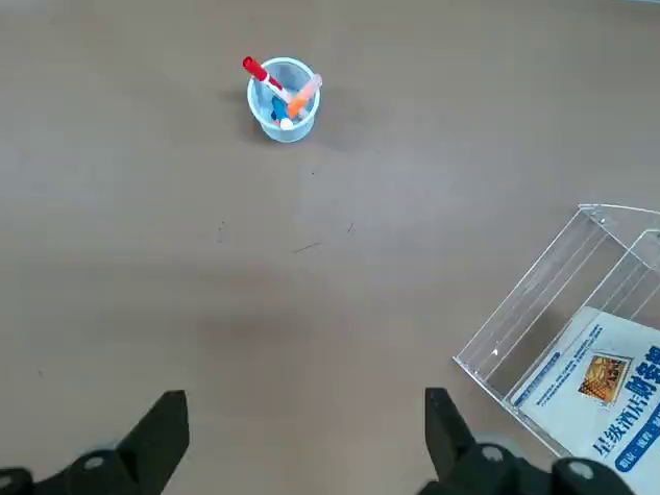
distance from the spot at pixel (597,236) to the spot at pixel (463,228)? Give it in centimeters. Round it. About 21 centimeters.
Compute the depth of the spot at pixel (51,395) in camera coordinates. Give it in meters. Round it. About 0.62 meters.
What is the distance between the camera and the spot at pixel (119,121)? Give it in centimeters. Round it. About 59 centimeters.
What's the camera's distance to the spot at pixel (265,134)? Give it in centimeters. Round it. About 60 centimeters.
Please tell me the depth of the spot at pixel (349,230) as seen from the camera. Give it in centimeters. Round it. About 61 centimeters.
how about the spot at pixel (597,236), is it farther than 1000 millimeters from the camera No.
